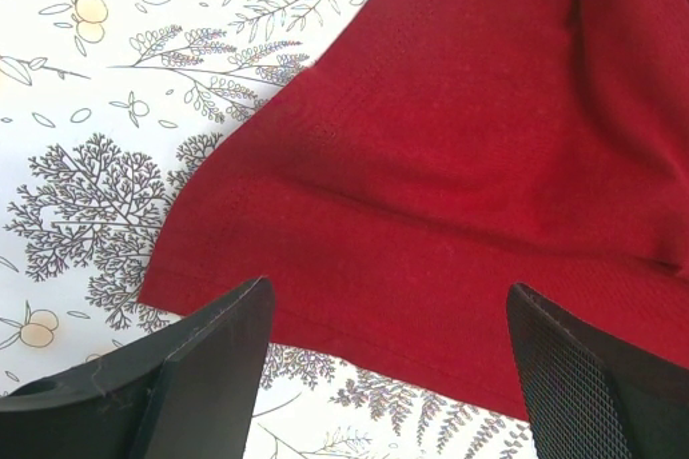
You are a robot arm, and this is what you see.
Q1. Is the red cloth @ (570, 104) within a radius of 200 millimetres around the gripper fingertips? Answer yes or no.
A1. yes

